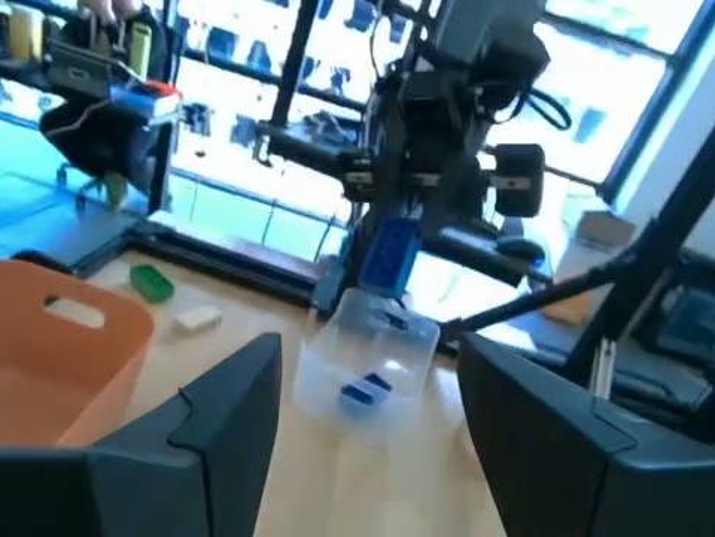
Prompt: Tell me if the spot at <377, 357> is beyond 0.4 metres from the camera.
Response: Yes

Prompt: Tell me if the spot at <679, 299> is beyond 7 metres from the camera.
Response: No

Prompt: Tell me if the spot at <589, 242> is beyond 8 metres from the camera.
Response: No

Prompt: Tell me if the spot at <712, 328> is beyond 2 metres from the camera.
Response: Yes

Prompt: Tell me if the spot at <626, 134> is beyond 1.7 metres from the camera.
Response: Yes

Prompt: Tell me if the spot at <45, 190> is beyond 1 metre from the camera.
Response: Yes

